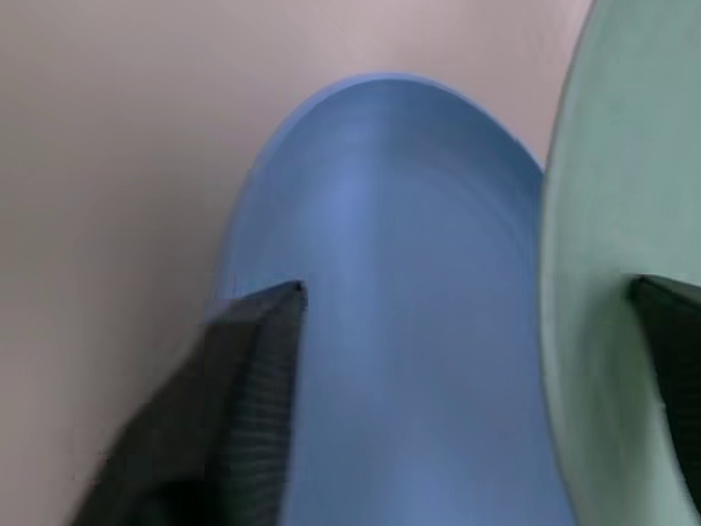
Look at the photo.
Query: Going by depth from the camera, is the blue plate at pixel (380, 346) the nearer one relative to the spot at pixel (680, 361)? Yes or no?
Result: no
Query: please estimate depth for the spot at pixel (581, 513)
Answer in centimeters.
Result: Depth: 8.5 centimeters.
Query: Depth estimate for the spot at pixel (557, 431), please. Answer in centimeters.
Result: Roughly 8.5 centimeters.
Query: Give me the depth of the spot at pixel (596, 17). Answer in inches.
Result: About 3.3 inches from the camera.
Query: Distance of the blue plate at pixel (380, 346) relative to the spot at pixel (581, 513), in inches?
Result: Looks like 3.8 inches.
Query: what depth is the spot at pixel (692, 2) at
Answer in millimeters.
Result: About 103 millimeters from the camera.
